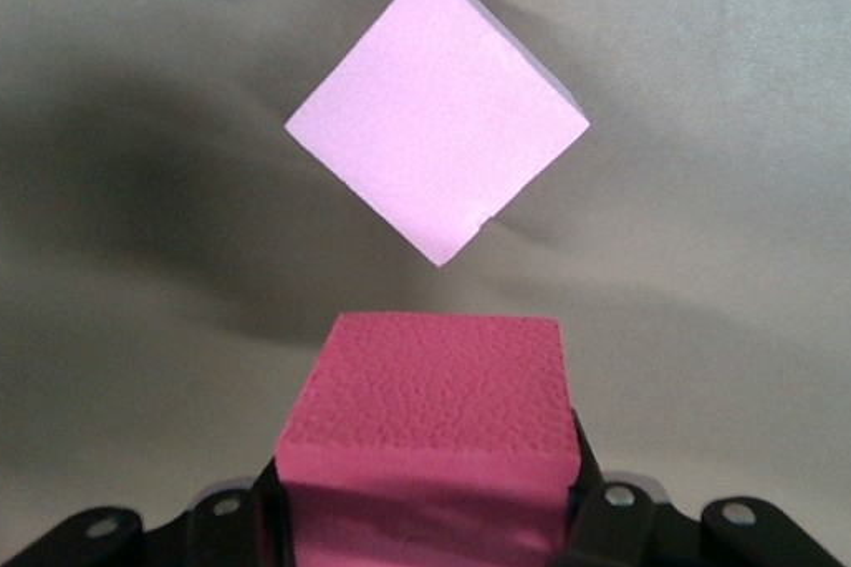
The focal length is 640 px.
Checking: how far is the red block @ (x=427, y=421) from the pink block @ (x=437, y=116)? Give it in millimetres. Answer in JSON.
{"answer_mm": 80}
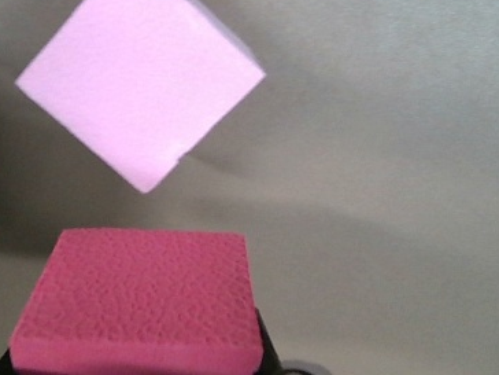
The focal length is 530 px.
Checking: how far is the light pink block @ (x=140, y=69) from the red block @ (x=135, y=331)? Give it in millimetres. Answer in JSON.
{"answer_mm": 84}
